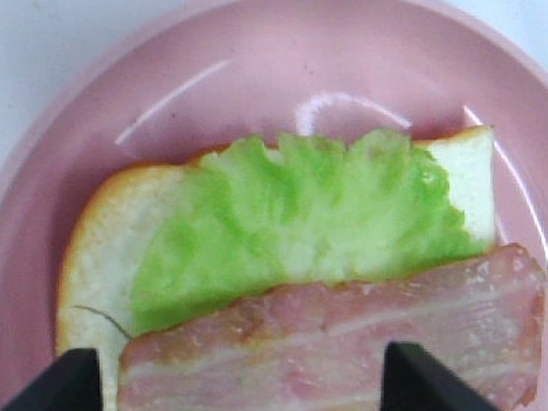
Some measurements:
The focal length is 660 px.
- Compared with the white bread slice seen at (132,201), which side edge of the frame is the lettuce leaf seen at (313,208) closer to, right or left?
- Right
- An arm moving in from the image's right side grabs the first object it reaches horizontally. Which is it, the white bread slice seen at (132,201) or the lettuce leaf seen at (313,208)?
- The lettuce leaf
